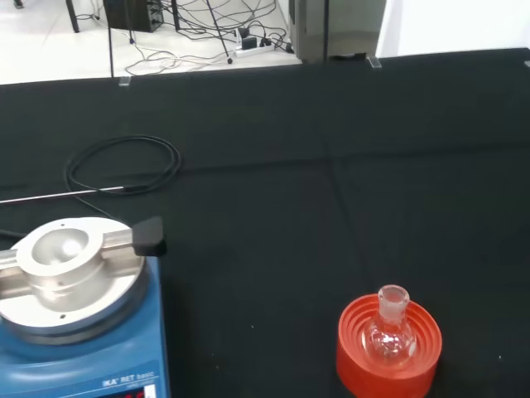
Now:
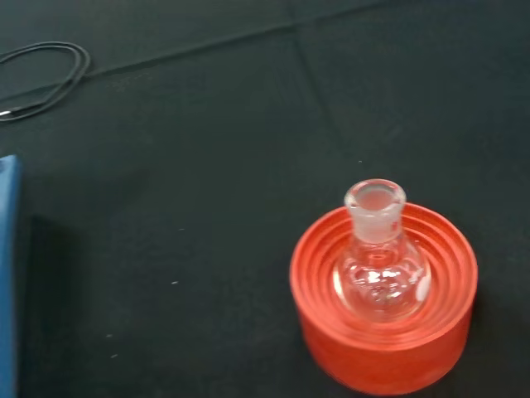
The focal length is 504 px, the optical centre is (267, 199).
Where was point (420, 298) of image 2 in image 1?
[410, 354]
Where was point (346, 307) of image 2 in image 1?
[366, 354]
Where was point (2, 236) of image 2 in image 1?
[158, 283]
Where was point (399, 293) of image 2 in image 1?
[397, 350]
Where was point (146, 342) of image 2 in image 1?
[237, 362]
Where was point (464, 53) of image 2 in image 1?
[443, 200]
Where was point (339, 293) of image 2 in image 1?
[364, 345]
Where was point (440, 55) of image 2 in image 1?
[427, 199]
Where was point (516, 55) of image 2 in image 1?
[476, 208]
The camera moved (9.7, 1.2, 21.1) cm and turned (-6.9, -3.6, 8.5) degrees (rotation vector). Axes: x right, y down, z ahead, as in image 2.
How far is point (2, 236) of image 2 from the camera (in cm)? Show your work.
Match in image 1: (158, 283)
Lens distortion: small
Corrected for the turn = (158, 283) rotated by (6.9, 3.6, -8.5) degrees = (201, 234)
Shift in x = 201 − 2 = 199 px
Pixels from centre = 201 − 267 = -66 px
Depth = (focal length × move right − pixels from centre × move ahead) / shift = (504 × 9.7 − (-66) × 21.1) / 199 = (4888.8 − (-1392.6)) / 199 = 6281.4 / 199 = 31.6 cm
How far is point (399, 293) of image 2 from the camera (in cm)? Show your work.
Match in image 1: (397, 350)
Lens distortion: small
Corrected for the turn = (397, 350) rotated by (6.9, 3.6, -8.5) degrees = (444, 266)
Shift in x = 444 − 399 = 45 px
Pixels from centre = 444 − 267 = 177 px
Depth = (focal length × move right − pixels from centre × move ahead) / shift = (504 × 9.7 − 177 × 21.1) / 45 = (4888.8 − 3734.7) / 45 = 1154.1 / 45 = 25.6 cm
